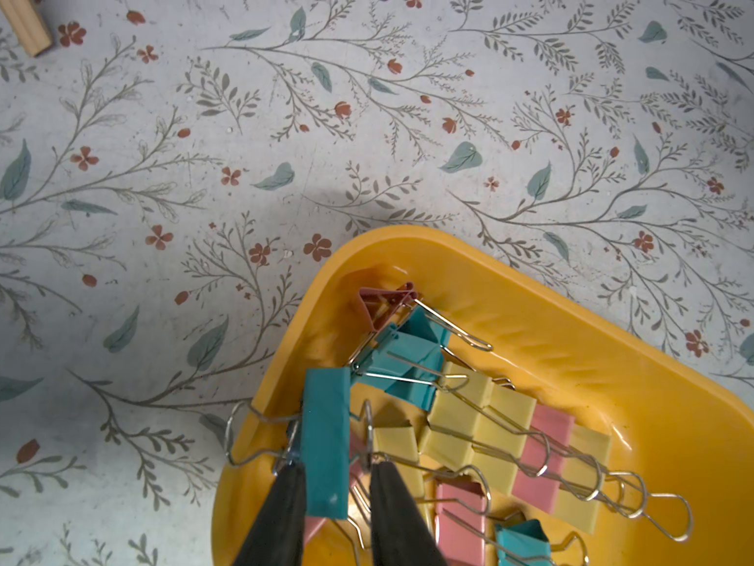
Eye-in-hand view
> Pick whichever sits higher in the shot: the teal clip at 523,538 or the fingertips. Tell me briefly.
The fingertips are higher in the shot.
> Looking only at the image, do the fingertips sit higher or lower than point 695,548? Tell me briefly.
In the image, the fingertips appear higher than point 695,548.
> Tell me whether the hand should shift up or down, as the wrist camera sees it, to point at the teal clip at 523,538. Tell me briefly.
Nudge it down.
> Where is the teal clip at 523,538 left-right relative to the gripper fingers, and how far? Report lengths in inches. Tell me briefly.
It comes to 4.1 in right.
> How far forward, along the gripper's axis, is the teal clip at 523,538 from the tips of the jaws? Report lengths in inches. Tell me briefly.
Looks like 1.6 in.
